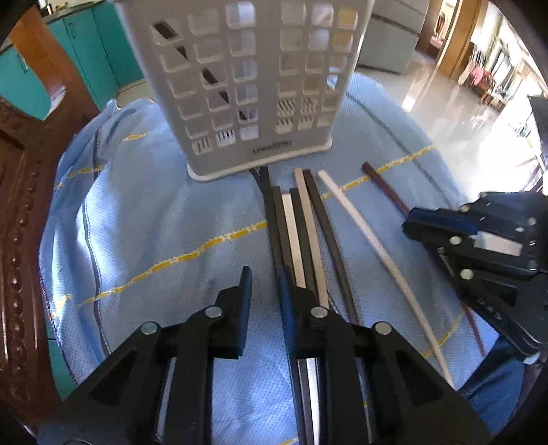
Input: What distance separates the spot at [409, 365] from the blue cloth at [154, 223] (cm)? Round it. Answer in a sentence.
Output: The direct distance between the spot at [409, 365] and the blue cloth at [154, 223] works out to 17 cm.
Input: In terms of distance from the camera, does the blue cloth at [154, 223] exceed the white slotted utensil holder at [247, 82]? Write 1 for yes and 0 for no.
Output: 1
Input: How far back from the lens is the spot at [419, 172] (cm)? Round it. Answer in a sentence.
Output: Measured from the camera, the spot at [419, 172] is 17 cm away.
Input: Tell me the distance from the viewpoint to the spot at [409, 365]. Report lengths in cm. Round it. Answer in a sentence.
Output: The distance from the camera to the spot at [409, 365] is 5 cm.
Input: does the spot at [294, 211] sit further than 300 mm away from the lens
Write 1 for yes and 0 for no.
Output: 0
